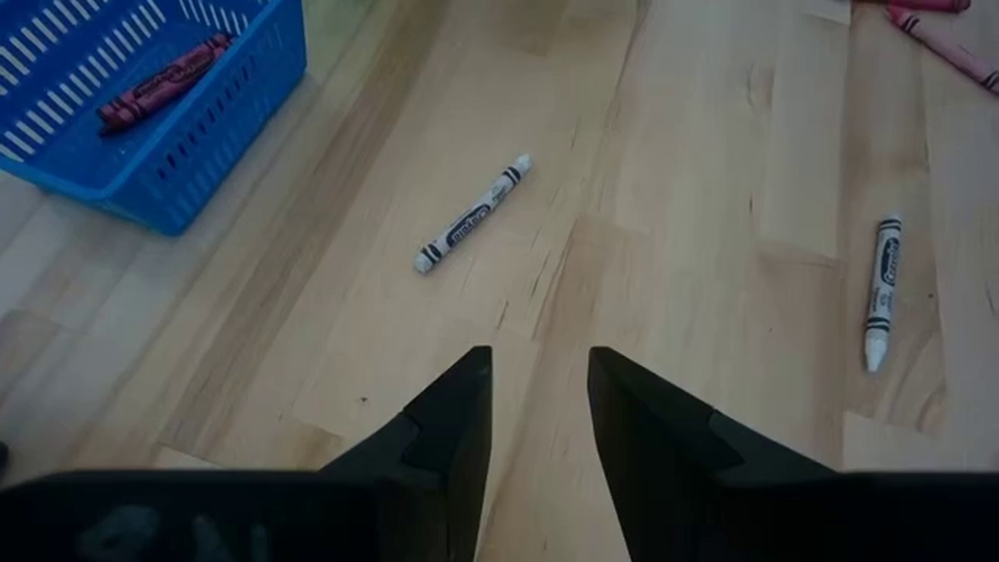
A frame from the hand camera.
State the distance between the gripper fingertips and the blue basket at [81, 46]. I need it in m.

approximately 0.305 m

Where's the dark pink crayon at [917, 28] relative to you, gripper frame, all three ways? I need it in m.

0.264 m right, 0.102 m up, 0.275 m forward

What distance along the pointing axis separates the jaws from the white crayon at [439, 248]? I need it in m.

approximately 0.136 m

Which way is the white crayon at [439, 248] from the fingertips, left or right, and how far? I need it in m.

0.041 m left

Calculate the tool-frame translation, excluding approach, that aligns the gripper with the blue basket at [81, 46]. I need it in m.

0.227 m left, 0.083 m up

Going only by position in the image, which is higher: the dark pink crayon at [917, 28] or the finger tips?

the dark pink crayon at [917, 28]

